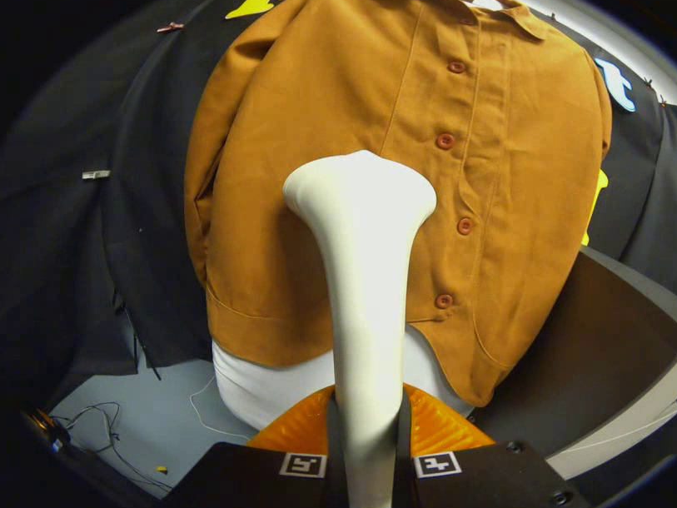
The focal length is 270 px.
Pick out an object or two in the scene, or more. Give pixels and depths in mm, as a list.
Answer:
- mustard-brown buttoned shirt (334, 127): 204 mm
- white garment steamer (362, 236): 127 mm

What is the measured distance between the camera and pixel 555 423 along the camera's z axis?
0.14m

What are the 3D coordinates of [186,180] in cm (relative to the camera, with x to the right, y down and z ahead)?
(-16.2, -9.1, 24.8)

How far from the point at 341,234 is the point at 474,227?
13.7 centimetres

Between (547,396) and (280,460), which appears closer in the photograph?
(280,460)

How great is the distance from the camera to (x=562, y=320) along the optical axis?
184 millimetres

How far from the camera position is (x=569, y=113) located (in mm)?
157

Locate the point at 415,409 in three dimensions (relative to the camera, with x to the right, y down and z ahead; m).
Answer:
(0.033, 0.081, 0.102)

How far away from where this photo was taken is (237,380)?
0.877ft

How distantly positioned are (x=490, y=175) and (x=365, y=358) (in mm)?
194

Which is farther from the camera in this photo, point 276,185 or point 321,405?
point 276,185

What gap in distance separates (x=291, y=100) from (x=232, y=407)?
0.39 metres

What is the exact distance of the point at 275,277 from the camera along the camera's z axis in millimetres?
232

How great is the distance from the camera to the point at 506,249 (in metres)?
0.21

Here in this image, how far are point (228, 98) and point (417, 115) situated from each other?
0.17 meters

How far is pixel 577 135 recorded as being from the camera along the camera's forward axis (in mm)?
162

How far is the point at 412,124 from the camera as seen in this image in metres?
0.20

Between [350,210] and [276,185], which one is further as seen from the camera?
[276,185]
